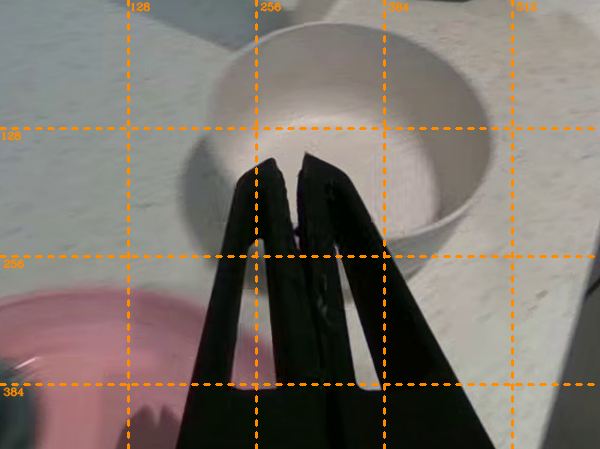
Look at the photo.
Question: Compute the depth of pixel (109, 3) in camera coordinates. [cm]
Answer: 37.5

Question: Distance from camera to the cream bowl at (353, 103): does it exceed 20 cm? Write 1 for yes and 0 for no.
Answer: 1

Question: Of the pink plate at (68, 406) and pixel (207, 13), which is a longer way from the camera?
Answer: pixel (207, 13)

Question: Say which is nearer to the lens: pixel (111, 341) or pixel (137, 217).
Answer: pixel (111, 341)

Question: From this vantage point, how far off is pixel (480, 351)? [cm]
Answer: 28.4

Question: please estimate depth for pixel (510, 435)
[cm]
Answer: 26.8

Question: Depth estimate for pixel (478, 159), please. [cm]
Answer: 28.7

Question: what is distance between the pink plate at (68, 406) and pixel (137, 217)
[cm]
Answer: 9.0

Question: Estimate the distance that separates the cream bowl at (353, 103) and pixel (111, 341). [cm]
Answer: 16.1

